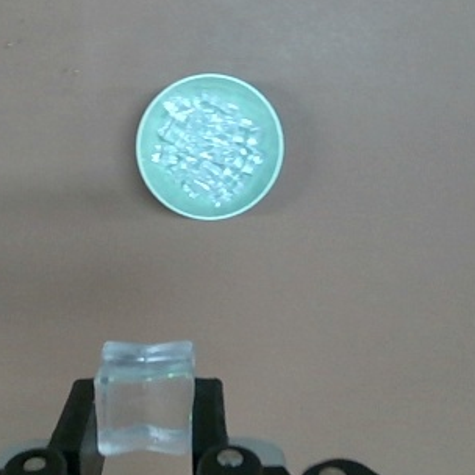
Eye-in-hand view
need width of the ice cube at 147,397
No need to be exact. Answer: Around 23 millimeters
